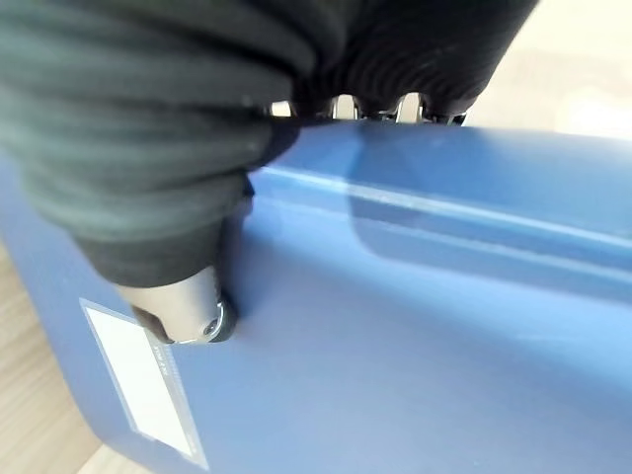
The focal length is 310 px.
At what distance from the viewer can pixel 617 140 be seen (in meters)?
0.084

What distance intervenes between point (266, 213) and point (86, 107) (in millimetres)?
37

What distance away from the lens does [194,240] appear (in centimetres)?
7.5

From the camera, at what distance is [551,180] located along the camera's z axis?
7.1cm

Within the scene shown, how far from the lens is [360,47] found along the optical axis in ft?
0.232

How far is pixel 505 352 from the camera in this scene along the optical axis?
0.076 metres

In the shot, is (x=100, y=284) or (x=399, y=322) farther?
(x=100, y=284)

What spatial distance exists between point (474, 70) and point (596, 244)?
0.051m

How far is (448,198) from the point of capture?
6.4 centimetres

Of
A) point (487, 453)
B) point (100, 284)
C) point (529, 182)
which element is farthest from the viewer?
point (100, 284)

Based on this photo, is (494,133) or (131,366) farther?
(131,366)

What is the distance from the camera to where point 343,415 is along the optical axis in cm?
10.5

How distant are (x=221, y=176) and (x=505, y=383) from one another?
0.275 feet

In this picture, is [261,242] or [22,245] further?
[22,245]

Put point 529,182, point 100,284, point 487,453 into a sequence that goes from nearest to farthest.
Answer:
point 529,182 → point 487,453 → point 100,284

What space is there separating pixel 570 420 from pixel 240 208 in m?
0.094

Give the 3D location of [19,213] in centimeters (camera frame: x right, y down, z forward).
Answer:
(-10.5, -1.4, 11.6)

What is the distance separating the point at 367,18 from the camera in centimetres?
6.3

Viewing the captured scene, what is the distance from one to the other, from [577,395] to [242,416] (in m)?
0.110

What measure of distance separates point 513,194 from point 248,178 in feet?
0.189

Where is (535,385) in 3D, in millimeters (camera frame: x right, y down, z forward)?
(55, 32, 74)

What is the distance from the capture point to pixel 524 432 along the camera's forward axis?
0.271ft

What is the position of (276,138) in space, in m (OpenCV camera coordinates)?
(-0.006, -0.028, 0.079)
